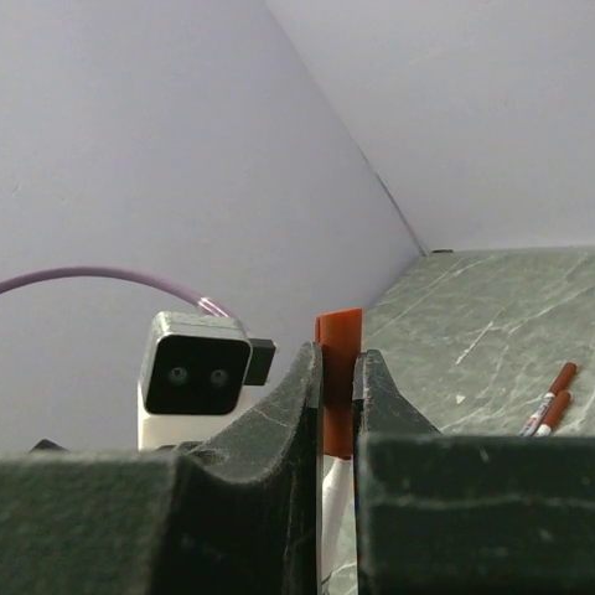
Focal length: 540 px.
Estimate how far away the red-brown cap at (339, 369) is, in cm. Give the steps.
Physical size ~ 3.7 cm
Edges: (339, 311), (339, 458)
Apparent size = 458 - 311 = 147 px
Distance = focal length * physical size / apparent size = 540 * 3.7 / 147 = 13.6 cm
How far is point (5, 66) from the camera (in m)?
0.642
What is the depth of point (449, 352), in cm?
69.5
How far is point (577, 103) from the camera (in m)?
0.606
